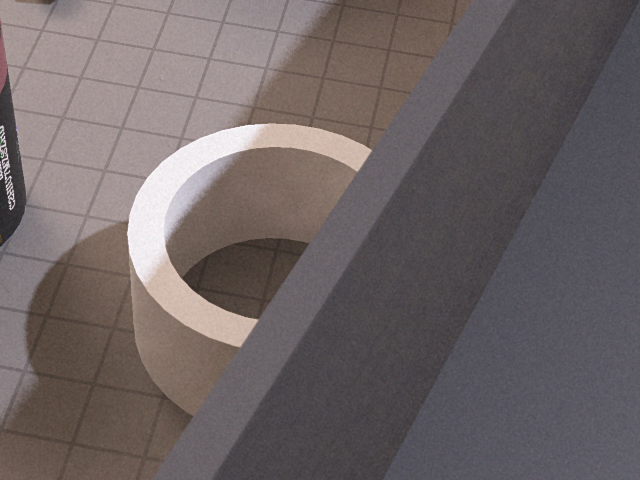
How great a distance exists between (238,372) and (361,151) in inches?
8.74

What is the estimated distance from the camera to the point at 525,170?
47.6 centimetres

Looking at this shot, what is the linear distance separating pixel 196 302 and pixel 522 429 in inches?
4.67

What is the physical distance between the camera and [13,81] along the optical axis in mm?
557

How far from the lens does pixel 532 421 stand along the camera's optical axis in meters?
0.460

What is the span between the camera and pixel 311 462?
324 mm

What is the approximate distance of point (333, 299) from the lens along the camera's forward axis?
0.281 metres

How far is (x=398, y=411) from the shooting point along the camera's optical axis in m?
0.418

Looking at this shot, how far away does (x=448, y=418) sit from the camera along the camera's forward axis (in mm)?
459

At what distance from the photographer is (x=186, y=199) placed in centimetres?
46.8

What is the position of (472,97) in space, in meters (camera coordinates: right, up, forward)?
(0.037, 0.035, 0.337)

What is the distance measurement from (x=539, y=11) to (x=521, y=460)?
153mm

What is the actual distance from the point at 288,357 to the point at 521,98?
170 mm

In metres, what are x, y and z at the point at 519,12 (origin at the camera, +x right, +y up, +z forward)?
(0.051, 0.058, 0.352)

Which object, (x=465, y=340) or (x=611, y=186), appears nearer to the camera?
(x=465, y=340)

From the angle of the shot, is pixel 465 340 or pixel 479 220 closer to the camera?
pixel 479 220

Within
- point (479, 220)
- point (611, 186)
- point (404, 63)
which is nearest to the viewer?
point (479, 220)

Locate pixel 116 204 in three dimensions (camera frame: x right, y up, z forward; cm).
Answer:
(-7.7, 1.3, 51.6)

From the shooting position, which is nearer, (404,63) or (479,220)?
(479,220)

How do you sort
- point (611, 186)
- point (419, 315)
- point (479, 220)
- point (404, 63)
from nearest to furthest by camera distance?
point (419, 315)
point (479, 220)
point (611, 186)
point (404, 63)

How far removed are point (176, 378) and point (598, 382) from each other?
145 millimetres

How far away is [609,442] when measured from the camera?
456mm

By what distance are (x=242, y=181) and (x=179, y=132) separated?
7.0 centimetres
